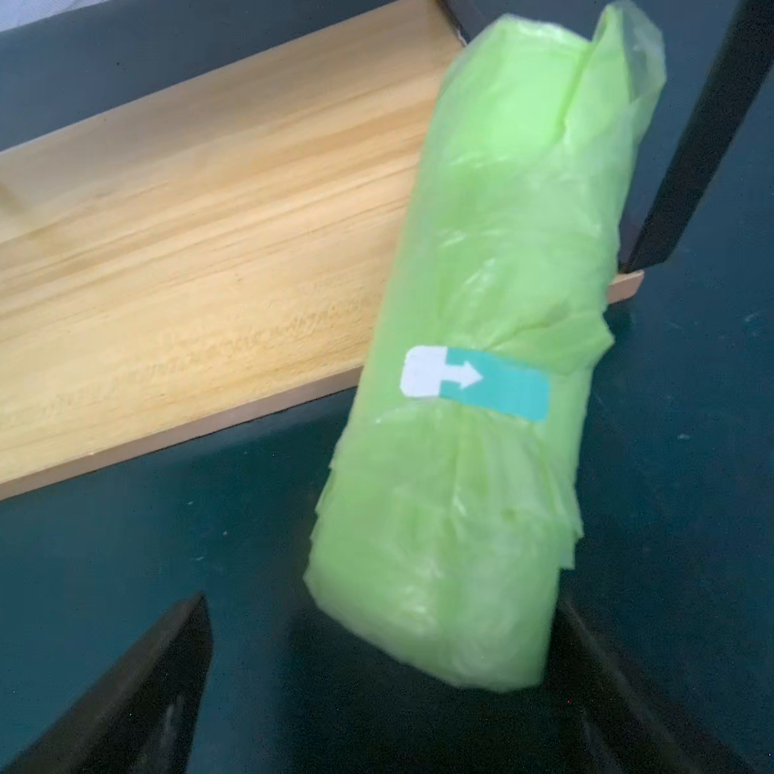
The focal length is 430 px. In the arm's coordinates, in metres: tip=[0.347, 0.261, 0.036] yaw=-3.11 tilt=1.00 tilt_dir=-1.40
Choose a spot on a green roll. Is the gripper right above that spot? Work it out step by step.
Green roll: at (446, 533)
Where the gripper would land: (399, 635)
Error right in the image ≈ 0.016 m
Error up in the image ≈ 0.013 m
Image right, in the arm's axes = (cos(yaw), sin(yaw)) = (cos(-3.11), sin(-3.11)) = (-1.000, -0.032)
Image up, in the arm's axes = (-sin(yaw), cos(yaw)) = (0.032, -1.000)
Move = error right · image right + error up · image up = 0.016 · (-1.000, -0.032) + 0.013 · (0.032, -1.000) = (-0.016, -0.014) m
New position = tip + move = (0.347, 0.261) + (-0.016, -0.014) = (0.331, 0.247) m
Length of the move = √((-0.016)² + (-0.014)²) = 0.021 m
Lined up (within 0.02 m)? 0.021 ≥ 0.02, so no
